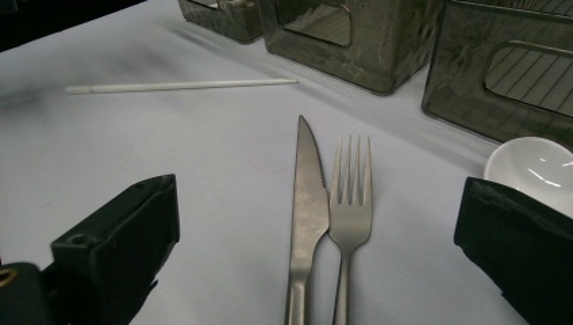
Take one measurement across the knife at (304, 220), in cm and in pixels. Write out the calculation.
True span ≈ 2.1 cm
Opposite edges: (291, 219), (329, 222)
Span in the image = √((329 - 291)² + (222 - 219)²) = 38 px
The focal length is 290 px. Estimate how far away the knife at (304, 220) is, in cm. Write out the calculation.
Depth = focal length × true span / span in the image = 290 × 2.1 / 38 = 16.0 cm
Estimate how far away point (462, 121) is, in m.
0.187
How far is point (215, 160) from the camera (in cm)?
20.7
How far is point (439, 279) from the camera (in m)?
0.132
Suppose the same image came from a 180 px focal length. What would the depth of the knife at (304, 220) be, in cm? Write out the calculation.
Depth = focal length × true span / span in the image = 180 × 2.1 / 38 = 9.9 cm
